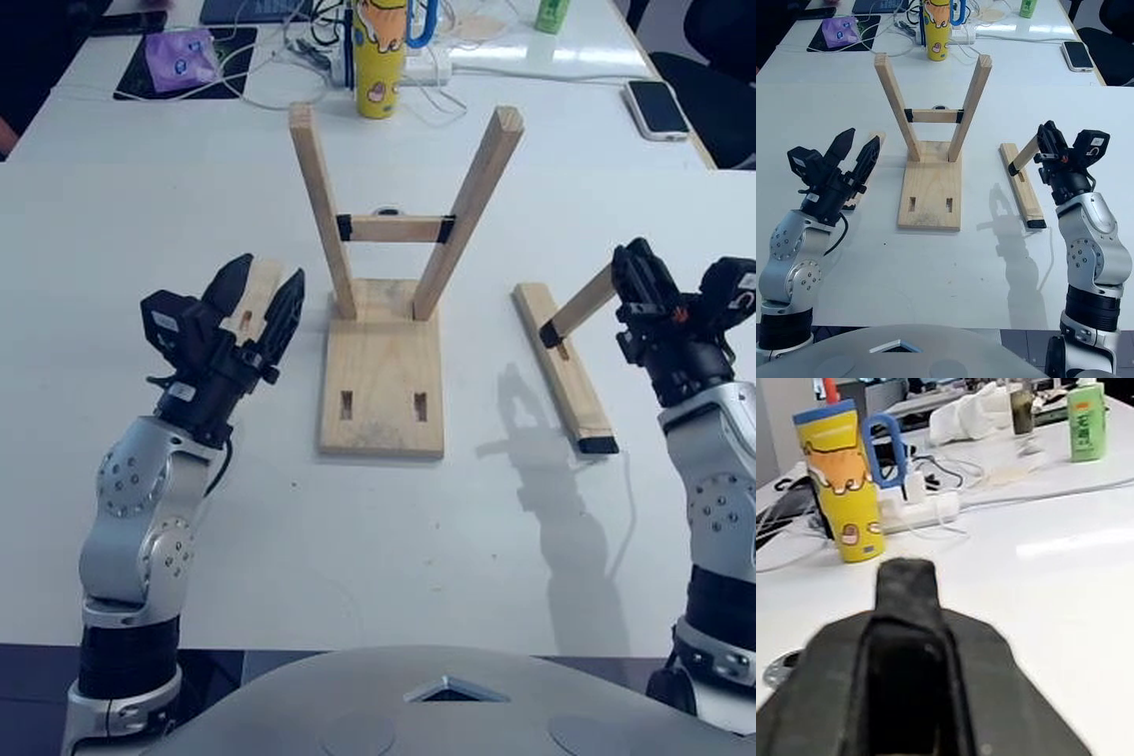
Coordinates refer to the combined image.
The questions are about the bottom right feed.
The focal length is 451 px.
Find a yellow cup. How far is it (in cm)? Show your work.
Position in the image: (841, 476)
Endpoints: (823, 409), (866, 561)
Size in pixels = sqrt((866 - 823)**2 + (561 - 409)**2) = 158 px
Actual size ~ 20.4 cm
Depth = focal length * actual size / size in pixels = 451 * 20.4 / 158 = 58.2 cm
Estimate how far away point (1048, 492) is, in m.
0.714
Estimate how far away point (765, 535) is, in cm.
94.0
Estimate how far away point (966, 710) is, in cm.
6.4
